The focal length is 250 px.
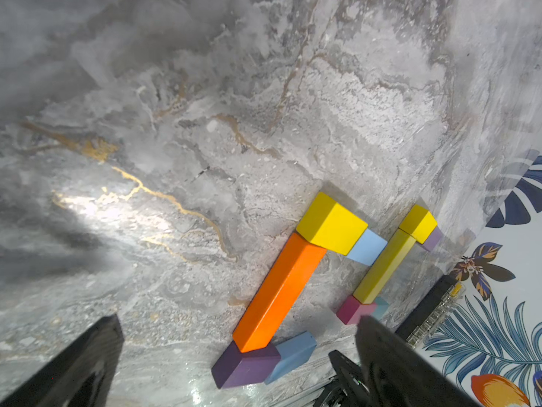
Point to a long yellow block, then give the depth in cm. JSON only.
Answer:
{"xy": [385, 268], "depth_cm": 30.0}

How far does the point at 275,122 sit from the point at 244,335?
0.14 meters

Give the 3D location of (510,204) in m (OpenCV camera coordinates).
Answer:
(0.585, -0.001, 0.708)

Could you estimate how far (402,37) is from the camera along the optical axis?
151mm

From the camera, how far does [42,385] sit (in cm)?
5.8

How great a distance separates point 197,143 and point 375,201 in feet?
0.59

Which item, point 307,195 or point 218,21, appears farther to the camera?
point 307,195

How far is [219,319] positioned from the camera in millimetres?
173

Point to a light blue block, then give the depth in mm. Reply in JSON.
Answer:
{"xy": [367, 247], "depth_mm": 228}

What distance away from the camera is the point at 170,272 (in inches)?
4.91

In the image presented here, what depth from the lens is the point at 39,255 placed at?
3.22 inches

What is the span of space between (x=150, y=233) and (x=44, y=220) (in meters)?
0.04

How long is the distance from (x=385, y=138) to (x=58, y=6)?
19.4 centimetres

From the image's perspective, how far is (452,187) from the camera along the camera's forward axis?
0.36 meters

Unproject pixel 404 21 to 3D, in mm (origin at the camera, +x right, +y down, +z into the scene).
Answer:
(73, -95, 146)

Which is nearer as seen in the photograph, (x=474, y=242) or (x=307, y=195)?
(x=307, y=195)

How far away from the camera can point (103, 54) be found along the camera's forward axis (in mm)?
68

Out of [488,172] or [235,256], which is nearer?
[235,256]

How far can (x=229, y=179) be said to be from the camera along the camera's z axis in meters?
0.12
